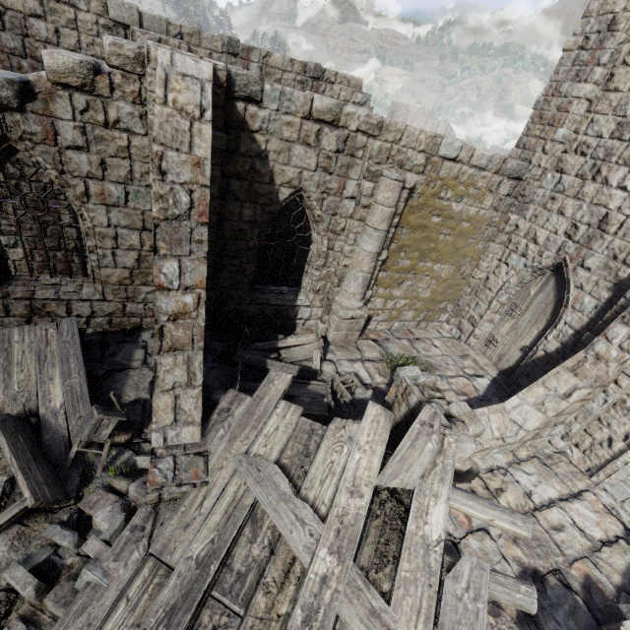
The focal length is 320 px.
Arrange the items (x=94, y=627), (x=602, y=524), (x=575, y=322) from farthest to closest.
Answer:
(x=575, y=322)
(x=602, y=524)
(x=94, y=627)

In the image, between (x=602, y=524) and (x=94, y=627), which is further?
(x=602, y=524)

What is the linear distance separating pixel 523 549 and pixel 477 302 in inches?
291

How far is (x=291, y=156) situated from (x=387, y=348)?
6.39m

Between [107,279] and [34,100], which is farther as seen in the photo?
[107,279]

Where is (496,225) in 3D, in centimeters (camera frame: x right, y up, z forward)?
(578, 284, 1003)

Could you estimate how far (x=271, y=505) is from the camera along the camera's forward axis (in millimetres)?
4336

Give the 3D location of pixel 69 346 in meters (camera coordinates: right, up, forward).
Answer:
(-4.87, -0.63, 6.24)

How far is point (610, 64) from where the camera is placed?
7.68m

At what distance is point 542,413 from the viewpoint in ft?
24.5

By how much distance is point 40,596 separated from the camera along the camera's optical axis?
395 cm

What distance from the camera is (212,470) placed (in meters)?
4.80

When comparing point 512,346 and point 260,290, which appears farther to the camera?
point 512,346

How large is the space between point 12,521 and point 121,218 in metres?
5.42

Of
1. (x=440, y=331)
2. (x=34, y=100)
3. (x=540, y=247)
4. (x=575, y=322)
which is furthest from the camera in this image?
(x=440, y=331)

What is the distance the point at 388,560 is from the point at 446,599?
70 cm

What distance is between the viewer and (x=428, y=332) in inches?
469

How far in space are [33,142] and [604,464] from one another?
547 inches

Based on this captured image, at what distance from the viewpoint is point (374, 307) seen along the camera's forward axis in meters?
10.5

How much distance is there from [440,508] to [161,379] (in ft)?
14.5

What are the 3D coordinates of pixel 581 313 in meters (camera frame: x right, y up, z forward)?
(6.97, 0.04, 8.24)

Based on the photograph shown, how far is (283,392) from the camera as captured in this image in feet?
19.0

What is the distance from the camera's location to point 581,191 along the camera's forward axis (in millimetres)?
8312
